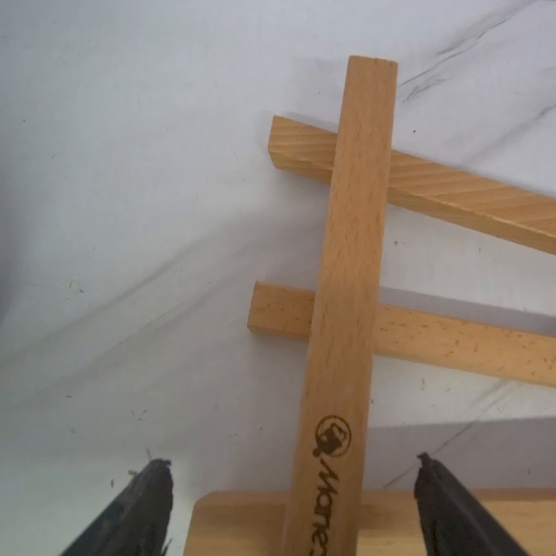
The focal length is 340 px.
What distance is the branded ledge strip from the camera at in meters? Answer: 0.111 meters.
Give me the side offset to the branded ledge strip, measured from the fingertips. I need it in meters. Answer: 0.012 meters to the right.
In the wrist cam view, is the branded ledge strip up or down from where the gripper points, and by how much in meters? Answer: 0.033 meters up.
